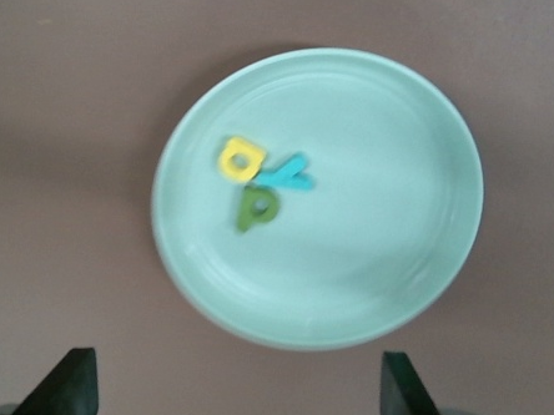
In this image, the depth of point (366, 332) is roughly 335 millimeters.
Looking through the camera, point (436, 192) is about 307 millimeters away.
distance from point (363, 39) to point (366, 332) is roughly 193 millimeters
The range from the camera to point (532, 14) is 271 millimeters.
